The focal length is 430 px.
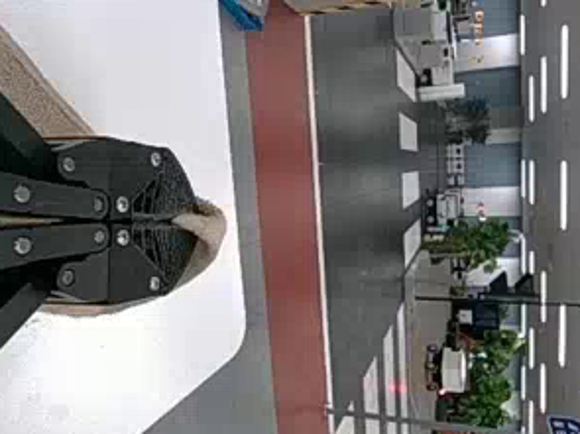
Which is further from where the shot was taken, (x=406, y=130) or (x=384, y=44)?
(x=406, y=130)

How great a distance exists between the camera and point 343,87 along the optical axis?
3827 millimetres

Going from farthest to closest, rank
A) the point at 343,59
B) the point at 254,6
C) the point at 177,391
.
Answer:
the point at 343,59 → the point at 254,6 → the point at 177,391

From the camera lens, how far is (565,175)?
24.036 ft

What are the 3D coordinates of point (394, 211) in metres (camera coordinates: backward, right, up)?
(-5.905, 1.478, 0.082)

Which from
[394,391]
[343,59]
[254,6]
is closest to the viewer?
[254,6]

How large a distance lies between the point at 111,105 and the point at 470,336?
1442.0cm

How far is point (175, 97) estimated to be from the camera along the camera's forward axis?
457 millimetres

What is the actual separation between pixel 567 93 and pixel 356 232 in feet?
18.656

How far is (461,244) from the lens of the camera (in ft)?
27.369

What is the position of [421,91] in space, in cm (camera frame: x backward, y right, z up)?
(-852.1, 271.5, 259.0)

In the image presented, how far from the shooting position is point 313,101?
3170mm

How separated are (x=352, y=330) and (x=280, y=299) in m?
1.606

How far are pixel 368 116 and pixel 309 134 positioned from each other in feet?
6.038

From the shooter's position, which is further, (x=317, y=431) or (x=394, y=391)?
(x=394, y=391)

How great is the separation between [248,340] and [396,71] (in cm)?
518.0

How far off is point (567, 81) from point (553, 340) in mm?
5257

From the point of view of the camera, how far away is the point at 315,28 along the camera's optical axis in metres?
3.235

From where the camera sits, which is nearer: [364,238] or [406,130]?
[364,238]

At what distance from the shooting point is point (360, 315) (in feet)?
13.850

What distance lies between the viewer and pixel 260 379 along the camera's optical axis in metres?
2.405

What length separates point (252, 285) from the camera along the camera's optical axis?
7.601ft

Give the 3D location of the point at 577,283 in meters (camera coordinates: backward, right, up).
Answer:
(-6.539, 4.760, -1.115)
